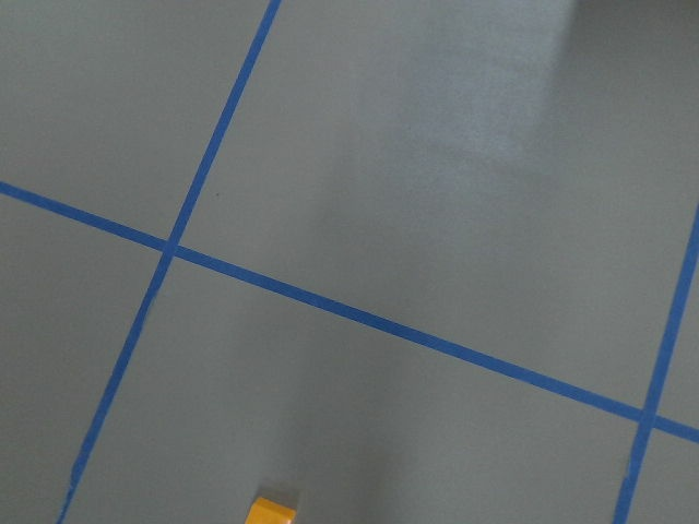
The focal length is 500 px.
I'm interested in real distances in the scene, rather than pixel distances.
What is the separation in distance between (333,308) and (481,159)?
0.17 m

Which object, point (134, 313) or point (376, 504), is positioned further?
point (134, 313)

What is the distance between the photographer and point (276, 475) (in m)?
0.39

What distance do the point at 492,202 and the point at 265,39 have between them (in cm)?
24.7

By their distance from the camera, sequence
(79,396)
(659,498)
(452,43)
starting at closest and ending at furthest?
1. (659,498)
2. (79,396)
3. (452,43)

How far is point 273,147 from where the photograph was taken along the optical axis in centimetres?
43.6

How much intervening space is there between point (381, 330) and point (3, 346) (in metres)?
0.32

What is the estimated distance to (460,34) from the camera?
0.44m

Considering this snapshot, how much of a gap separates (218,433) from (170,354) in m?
0.07

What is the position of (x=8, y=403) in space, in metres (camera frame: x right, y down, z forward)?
(-0.282, 0.118, 0.414)

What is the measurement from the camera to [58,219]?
17.22 inches

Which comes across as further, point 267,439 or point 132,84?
point 132,84

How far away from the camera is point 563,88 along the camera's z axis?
42.9 centimetres

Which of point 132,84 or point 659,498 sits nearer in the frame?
point 659,498

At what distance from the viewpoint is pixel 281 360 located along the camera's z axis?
0.41 meters

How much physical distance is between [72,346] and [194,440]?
130mm

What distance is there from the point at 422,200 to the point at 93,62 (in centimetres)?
32.4

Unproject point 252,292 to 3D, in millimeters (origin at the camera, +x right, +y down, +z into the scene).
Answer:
(-81, 26, 416)

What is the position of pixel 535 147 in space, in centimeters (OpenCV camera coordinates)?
(15.4, -9.4, 42.2)

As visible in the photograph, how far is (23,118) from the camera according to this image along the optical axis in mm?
455

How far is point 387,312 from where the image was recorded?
1.336 feet

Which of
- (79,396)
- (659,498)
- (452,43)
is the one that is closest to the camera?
(659,498)

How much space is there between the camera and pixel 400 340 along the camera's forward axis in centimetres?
40.3
